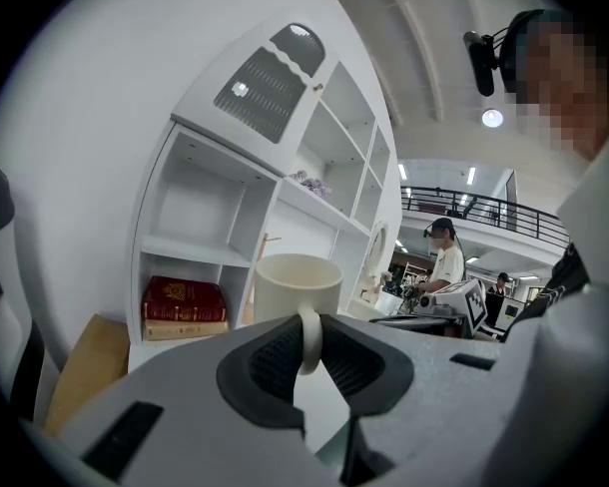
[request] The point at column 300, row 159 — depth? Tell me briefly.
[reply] The depth is 68.8 centimetres.
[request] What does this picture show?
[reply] A black gripper is holding a pale mug by its handle in front of a white shelving unit, with people in the background of a large indoor space.
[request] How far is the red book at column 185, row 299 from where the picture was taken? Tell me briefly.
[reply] Estimated at 33.4 centimetres.
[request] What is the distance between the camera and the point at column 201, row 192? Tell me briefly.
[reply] Approximately 45.2 centimetres.
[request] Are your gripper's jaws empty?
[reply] No, they are holding a mug by its handle.
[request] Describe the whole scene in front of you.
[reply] My gripper has hold of the handle of a cream-coloured mug, and behind it is a white cabinet with open shelves, some books and a small bunch of purple flowers. A person with a blurred face and something black on their head is close by at the upper right. Further back, someone in a white top and a dark cap stands near some equipment, below an upper level with a black railing.
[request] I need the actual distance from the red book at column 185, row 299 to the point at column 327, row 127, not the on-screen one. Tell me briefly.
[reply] Close to 76.8 centimetres.
